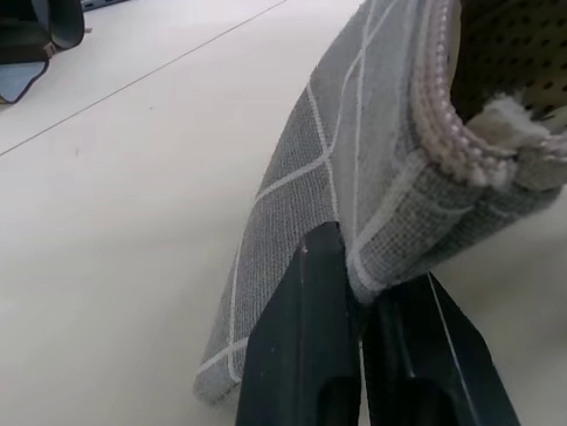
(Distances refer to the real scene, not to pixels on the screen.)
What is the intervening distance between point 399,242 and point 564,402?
3.77 inches

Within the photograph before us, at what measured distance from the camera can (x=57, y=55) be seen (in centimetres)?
33.4

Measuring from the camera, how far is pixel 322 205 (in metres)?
0.105

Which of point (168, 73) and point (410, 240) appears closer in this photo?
point (410, 240)

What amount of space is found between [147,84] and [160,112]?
39mm

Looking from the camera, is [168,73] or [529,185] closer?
[529,185]

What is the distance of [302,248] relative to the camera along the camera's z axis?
0.073 metres

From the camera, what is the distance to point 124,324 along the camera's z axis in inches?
5.87

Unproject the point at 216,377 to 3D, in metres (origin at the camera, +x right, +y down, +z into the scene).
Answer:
(-0.016, 0.040, 0.113)

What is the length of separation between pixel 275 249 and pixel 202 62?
0.220 m

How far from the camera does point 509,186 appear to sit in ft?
0.172

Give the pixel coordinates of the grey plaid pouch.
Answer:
(351,198)

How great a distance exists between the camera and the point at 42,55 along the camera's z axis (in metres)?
0.322

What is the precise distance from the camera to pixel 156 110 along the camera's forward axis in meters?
0.262

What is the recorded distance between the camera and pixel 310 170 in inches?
4.53

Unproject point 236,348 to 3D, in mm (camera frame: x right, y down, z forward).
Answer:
(-11, 31, 107)

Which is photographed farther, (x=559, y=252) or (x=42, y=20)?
(x=42, y=20)

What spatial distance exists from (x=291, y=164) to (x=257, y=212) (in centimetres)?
1.7
